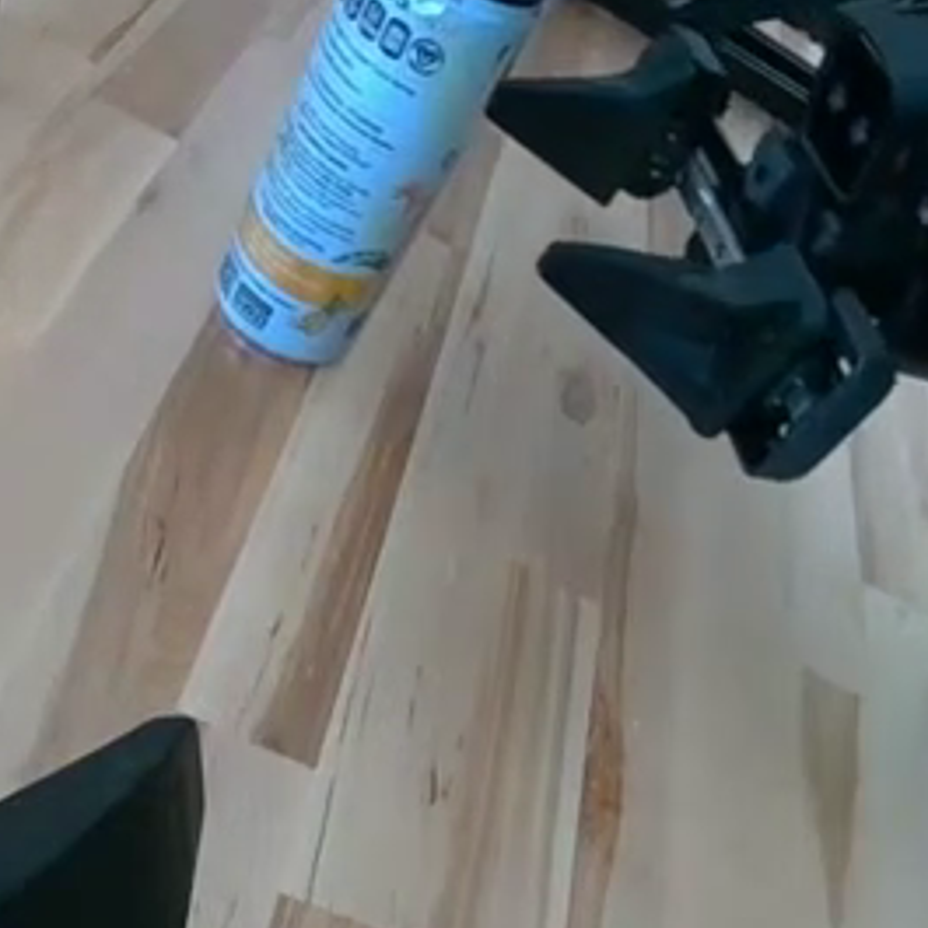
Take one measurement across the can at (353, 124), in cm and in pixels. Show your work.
Physical size ≈ 5.1 cm
Edge pixels: (298, 97), (445, 171)
Apparent size = sqrt((445 - 298)^2 + (171 - 97)^2) = 165 px
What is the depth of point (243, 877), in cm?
30.9
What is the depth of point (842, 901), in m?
0.41
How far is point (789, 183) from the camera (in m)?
0.37
